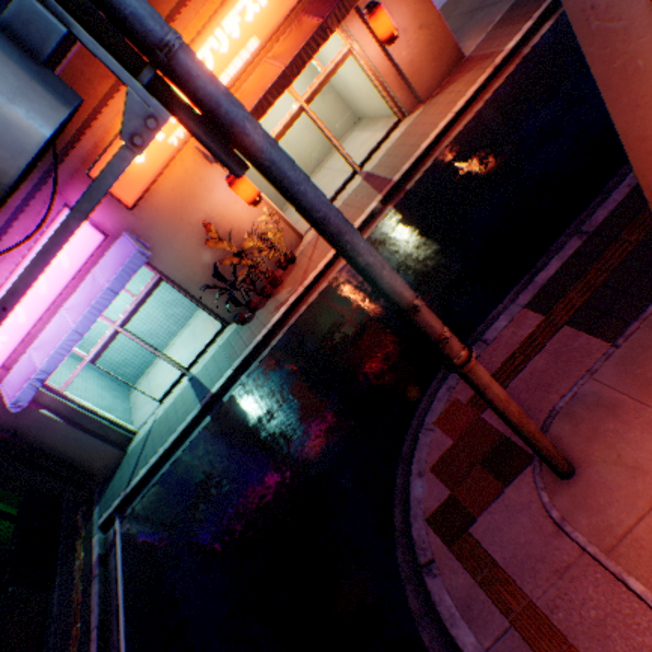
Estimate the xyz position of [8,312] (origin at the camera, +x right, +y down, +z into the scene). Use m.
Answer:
(-1.82, -0.07, 2.66)

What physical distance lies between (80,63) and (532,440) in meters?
11.1

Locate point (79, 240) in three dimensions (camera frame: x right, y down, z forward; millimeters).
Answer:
(-5901, -2015, 11265)

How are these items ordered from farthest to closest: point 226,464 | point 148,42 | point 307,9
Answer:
1. point 307,9
2. point 226,464
3. point 148,42

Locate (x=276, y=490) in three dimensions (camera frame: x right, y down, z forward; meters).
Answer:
(-0.94, 3.05, 8.67)

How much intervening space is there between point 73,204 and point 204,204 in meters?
3.06

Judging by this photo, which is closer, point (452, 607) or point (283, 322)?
point (452, 607)

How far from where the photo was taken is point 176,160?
463 inches

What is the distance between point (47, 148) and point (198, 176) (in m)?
9.76

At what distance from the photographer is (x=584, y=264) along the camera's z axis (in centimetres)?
696

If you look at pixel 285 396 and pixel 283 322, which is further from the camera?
pixel 283 322

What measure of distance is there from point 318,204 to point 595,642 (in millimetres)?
4575

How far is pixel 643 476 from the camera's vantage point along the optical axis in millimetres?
4923

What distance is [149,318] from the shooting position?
1581cm

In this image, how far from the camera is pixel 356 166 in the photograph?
1379cm

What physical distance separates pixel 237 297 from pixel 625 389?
1003 cm

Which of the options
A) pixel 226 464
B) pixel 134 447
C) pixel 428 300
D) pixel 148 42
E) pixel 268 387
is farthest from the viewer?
pixel 134 447

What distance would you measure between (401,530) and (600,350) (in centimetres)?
342

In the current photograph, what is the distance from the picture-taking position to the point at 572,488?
17.3ft

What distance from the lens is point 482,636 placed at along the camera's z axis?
4935 mm

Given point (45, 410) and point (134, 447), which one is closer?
point (45, 410)

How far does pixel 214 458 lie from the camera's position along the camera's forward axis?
10.7m

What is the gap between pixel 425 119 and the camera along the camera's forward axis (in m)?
13.0
